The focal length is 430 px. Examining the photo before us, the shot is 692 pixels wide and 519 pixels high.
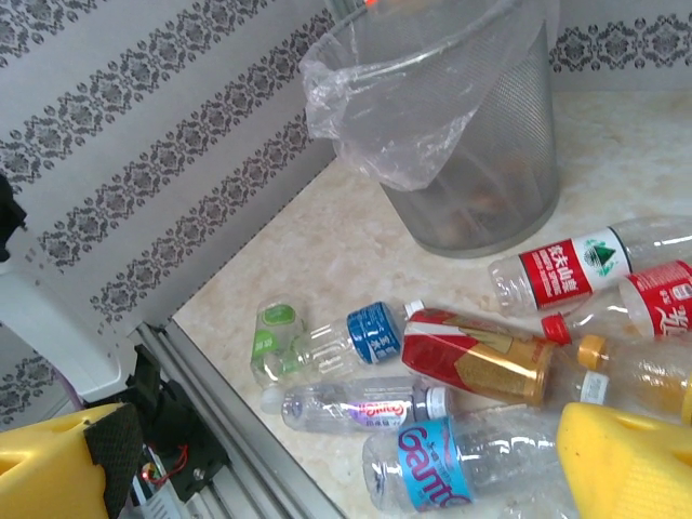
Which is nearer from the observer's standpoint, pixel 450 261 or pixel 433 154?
pixel 433 154

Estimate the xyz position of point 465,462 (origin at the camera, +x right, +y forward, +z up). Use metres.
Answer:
(0.094, 0.333, -0.156)

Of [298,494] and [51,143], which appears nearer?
[298,494]

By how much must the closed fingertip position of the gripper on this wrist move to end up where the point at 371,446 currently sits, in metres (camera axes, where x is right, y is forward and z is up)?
(0.022, 0.282, -0.126)

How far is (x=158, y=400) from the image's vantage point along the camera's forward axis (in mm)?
521

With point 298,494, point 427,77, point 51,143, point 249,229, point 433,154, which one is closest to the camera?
point 427,77

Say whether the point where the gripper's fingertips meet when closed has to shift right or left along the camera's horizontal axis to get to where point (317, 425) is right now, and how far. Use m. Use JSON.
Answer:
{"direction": "left", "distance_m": 0.032}

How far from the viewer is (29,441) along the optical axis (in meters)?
0.072

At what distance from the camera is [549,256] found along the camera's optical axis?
427 mm

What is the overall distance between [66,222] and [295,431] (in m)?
0.521

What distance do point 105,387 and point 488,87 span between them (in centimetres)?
48.7

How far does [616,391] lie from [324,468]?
0.291 meters

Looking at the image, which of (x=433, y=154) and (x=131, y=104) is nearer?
(x=433, y=154)

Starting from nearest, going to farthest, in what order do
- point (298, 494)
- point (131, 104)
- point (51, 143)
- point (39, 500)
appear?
point (39, 500) < point (298, 494) < point (51, 143) < point (131, 104)

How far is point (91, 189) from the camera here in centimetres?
70.6

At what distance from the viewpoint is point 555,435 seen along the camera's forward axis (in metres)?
0.347

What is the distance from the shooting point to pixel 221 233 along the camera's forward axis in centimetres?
87.5

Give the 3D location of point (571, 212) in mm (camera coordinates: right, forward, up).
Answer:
(283, 532, 65)

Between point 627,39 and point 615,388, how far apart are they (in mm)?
509

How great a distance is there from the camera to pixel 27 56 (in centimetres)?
60.8

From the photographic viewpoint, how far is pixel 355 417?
0.426m

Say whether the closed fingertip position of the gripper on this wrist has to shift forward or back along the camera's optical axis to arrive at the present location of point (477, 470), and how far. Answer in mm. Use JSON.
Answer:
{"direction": "forward", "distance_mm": 242}

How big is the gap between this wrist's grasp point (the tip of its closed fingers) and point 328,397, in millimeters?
378

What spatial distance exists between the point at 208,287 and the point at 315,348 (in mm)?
381

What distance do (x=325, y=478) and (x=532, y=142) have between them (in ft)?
1.364

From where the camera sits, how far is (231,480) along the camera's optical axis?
496 millimetres

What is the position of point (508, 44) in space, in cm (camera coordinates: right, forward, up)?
(13.6, 35.4, 18.4)
